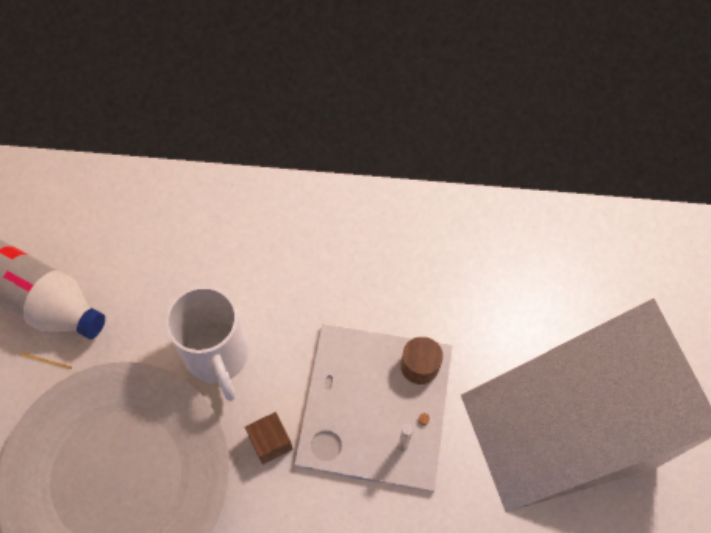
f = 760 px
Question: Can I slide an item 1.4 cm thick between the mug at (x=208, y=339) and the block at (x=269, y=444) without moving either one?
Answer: Yep.

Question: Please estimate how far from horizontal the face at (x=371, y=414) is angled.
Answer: 0°.

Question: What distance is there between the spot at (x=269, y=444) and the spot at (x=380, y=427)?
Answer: 11.1 cm.

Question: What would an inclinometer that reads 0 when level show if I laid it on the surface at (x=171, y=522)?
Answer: 18°.

